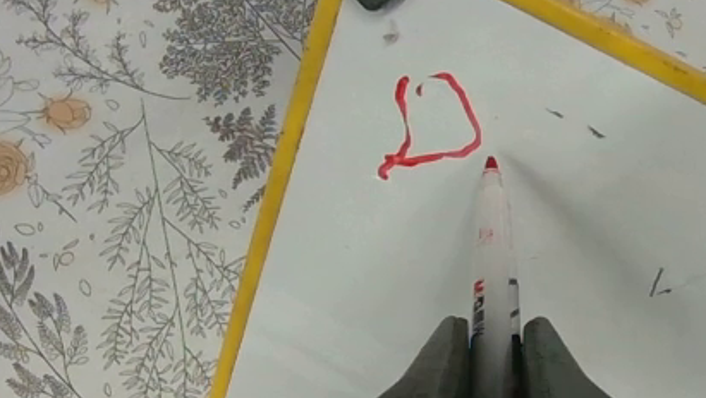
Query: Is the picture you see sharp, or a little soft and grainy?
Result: A little soft and grainy
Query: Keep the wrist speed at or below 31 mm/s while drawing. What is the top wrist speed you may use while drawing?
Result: The top wrist speed while drawing is 31 mm/s.
Query: the depth at the red-tipped white marker at pixel (x=493, y=254) (centimeters)? Tell me briefly.
Result: 15.4 centimeters or so.
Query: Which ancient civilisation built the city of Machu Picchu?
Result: Machu Picchu was built by the Inca civilisation.
Query: distance from camera to the spot at (x=665, y=265) (centimeters)? Tell me briefly.
Result: Somewhere near 18.8 centimeters.
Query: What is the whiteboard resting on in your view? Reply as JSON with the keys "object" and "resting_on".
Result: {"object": "whiteboard", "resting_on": "surface with a plant and flower pattern"}
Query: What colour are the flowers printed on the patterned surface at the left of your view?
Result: Orange
